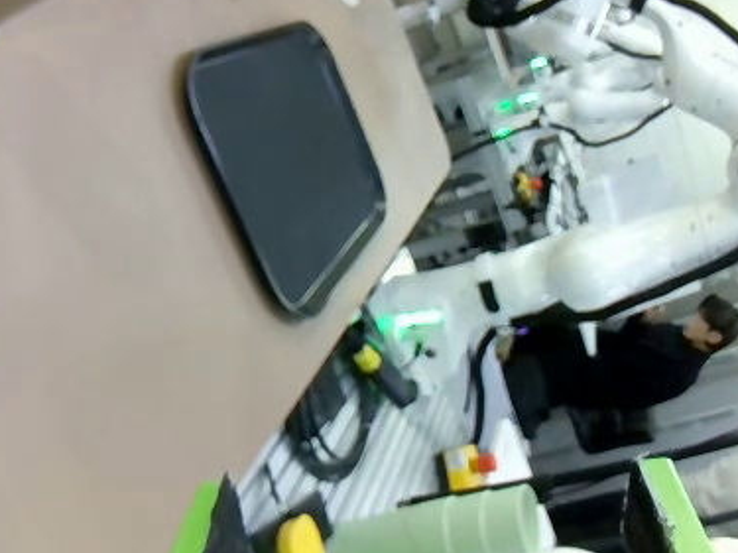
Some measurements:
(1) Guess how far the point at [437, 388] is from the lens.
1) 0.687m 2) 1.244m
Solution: 2) 1.244m
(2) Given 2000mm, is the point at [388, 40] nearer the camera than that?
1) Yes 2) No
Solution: 1) Yes
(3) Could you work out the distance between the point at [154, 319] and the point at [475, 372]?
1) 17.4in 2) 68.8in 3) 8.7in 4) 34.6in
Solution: 4) 34.6in
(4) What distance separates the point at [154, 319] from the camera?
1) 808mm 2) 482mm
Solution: 2) 482mm
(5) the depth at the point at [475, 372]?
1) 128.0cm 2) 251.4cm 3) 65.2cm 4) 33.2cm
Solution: 1) 128.0cm
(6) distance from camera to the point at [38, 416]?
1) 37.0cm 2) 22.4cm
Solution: 1) 37.0cm
